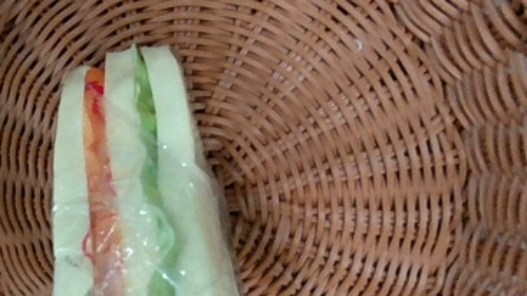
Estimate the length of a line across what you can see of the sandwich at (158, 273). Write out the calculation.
Real size ≈ 5.5 cm
Edge pixels: (53, 273), (234, 273)
Size in pixels = 234 - 53 = 181 px
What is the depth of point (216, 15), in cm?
22.2
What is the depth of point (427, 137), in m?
0.21
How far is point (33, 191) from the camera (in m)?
0.26
